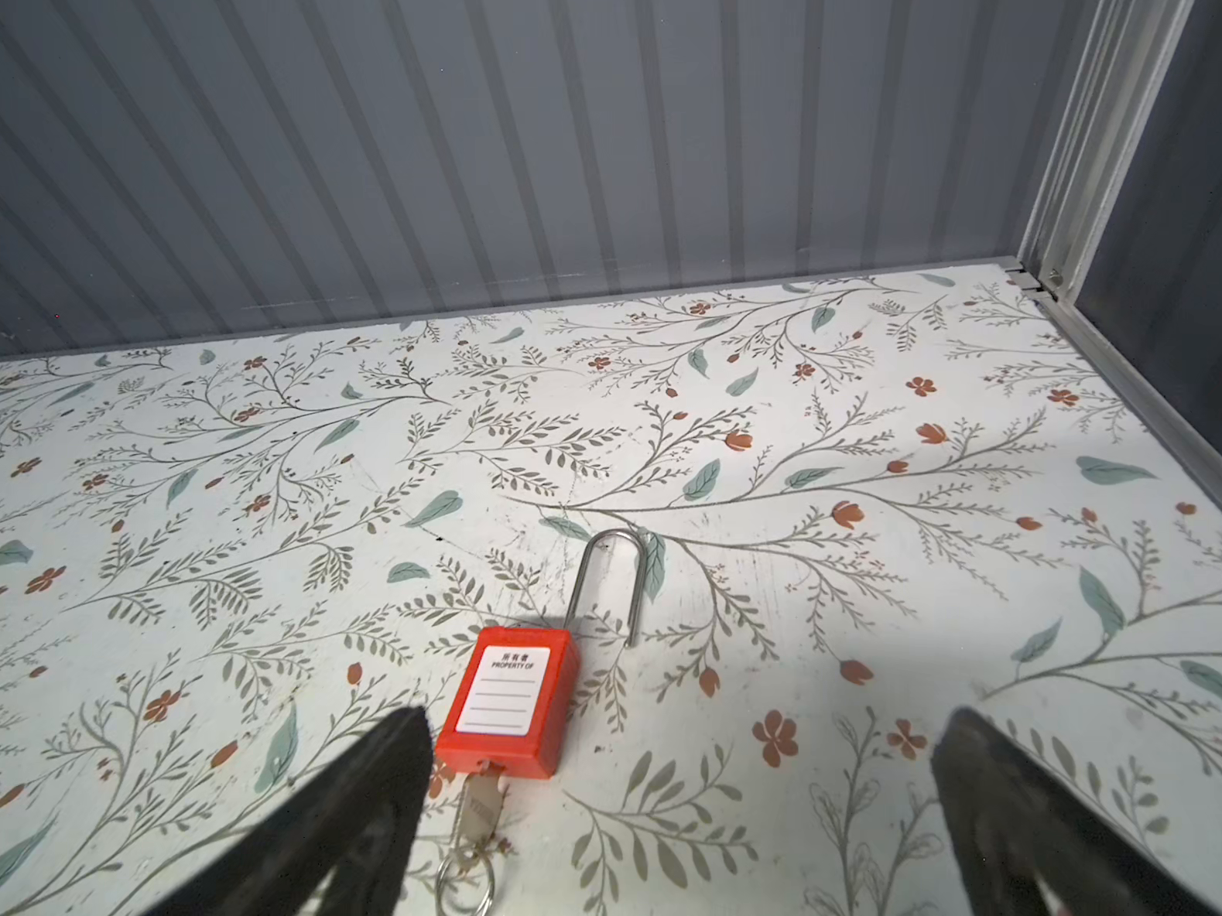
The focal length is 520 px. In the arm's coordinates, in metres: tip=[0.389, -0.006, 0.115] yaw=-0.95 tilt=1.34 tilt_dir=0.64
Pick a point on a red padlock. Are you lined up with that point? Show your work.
Red padlock: at (507, 717)
Spot straight below the gripper: (710, 889)
Gap right in the picture ≈ -0.069 m
Gap up in the picture ≈ 0.043 m
Picture right, in the arm's axes = (cos(yaw), sin(yaw)) = (cos(-0.95), sin(-0.95)) = (0.582, -0.813)
Picture up, in the arm's axes = (-sin(yaw), cos(yaw)) = (0.813, 0.582)
Move = gap right * picture right + gap up * picture up = -0.069 * (0.582, -0.813) + 0.043 * (0.813, 0.582) = (-0.005, 0.081) m
Target = tip + move = (0.389, -0.006) + (-0.005, 0.081) = (0.384, 0.075) m
Length of the move = sqrt((-0.005)^2 + 0.081^2) = 0.081 m
Lined up (within 0.02 m)? 0.081 >= 0.02, so no
